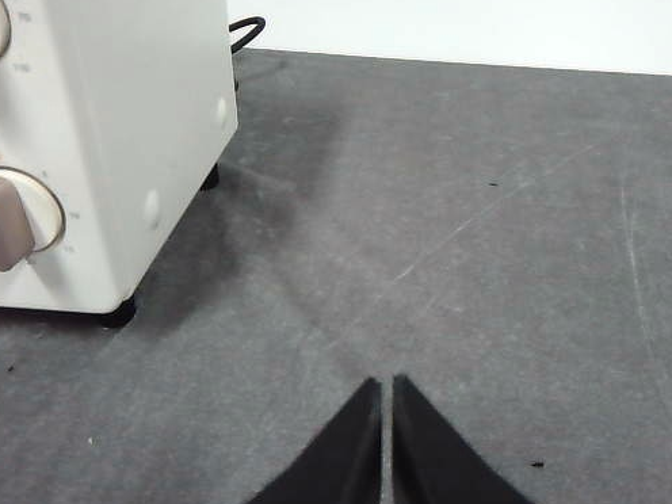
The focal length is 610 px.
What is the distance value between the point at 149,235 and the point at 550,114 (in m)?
0.39

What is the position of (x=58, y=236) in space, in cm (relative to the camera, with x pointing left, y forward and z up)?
(10.9, 25.2, 0.6)

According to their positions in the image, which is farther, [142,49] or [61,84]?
[142,49]

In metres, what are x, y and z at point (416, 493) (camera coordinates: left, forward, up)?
(-0.012, 0.089, -0.035)

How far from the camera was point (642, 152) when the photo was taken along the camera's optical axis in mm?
478

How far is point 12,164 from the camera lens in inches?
9.30

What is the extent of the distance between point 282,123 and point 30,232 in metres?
0.29

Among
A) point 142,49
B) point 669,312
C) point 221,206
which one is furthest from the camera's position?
point 221,206

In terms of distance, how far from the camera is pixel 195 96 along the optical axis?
34.0 cm

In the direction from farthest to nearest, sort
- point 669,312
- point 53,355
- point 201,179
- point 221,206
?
point 221,206, point 201,179, point 669,312, point 53,355

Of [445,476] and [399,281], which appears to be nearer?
[445,476]

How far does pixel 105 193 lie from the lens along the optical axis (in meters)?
0.25

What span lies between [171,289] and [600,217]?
0.27 metres

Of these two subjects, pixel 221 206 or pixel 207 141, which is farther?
pixel 221 206

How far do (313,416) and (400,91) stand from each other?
401 millimetres

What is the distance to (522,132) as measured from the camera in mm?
509

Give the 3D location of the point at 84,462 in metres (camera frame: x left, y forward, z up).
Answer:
(0.096, 0.244, -0.081)

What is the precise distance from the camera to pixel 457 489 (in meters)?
0.08

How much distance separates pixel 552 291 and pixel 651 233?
10.2cm

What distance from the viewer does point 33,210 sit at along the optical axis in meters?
0.24

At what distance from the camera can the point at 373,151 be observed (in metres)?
0.47

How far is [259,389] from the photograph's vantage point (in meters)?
0.27

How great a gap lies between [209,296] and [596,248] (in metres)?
0.23
